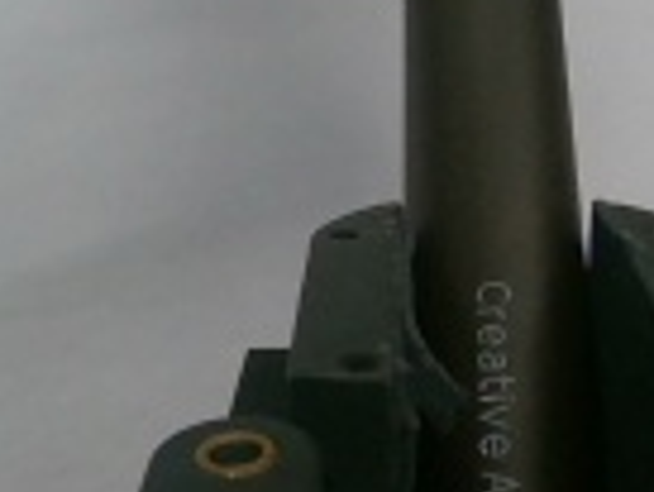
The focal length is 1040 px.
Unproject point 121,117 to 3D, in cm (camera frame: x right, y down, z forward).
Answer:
(-3.7, -2.3, 19.2)

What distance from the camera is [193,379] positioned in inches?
6.62

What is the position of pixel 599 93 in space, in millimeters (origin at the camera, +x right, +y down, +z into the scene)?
(62, -35, 233)

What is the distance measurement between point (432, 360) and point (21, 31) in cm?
13.5

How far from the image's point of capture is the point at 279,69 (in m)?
0.209

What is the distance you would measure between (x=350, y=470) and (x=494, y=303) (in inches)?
0.95

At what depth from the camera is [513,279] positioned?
9.3 cm

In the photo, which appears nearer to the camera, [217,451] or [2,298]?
[217,451]

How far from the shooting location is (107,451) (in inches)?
6.22

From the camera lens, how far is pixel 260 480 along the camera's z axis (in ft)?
0.223

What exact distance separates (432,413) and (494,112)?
0.103ft

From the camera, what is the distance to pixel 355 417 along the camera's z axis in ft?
0.246

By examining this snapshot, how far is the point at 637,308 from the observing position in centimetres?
8.5

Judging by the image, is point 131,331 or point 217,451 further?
point 131,331

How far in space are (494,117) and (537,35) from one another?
0.042ft

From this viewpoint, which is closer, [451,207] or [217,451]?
[217,451]

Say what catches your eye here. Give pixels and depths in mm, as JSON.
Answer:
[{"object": "comb", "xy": [484, 140], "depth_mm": 100}]

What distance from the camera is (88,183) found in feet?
0.600
